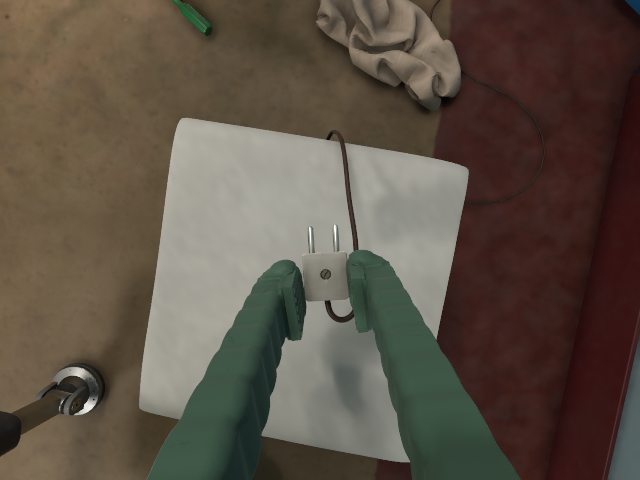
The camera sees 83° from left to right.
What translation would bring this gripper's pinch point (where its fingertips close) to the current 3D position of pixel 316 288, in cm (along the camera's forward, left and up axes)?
(0.2, 0.6, 0.0)

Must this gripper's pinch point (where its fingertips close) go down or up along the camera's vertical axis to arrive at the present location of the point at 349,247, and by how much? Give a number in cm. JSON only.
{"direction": "up", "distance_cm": 2.4}

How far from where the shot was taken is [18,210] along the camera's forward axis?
0.684 metres

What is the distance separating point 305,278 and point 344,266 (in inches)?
1.04

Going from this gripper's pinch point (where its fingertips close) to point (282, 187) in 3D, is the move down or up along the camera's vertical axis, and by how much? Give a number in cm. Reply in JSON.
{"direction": "up", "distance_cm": 7.9}

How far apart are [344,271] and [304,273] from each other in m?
0.026

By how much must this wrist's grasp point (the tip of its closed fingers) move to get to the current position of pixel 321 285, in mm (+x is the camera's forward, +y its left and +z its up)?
(2, 3, 2)

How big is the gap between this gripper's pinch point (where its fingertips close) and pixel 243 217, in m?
0.142

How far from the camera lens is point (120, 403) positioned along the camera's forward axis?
698 mm

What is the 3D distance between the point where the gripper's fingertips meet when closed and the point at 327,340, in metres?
0.134

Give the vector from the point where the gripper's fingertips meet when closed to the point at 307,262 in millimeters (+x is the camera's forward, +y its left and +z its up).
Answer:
(2, 12, 16)

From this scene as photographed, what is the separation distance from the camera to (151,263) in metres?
0.681

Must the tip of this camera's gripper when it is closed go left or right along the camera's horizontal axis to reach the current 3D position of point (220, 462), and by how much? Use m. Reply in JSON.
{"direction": "left", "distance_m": 0.028}

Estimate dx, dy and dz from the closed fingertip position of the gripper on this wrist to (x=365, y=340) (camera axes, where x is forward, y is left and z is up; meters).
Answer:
(0.116, -0.040, -0.066)

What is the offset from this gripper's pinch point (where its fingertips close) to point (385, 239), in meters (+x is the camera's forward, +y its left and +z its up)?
(0.107, -0.058, 0.031)

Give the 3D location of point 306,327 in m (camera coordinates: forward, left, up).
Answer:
(0.348, 0.013, -0.084)

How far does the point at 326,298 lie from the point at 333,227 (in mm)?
46

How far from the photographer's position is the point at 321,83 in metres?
0.651

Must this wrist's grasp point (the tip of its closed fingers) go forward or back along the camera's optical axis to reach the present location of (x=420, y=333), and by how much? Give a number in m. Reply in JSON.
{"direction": "back", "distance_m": 0.103}

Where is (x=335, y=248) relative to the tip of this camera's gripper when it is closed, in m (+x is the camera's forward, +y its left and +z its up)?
(0.006, -0.006, 0.025)
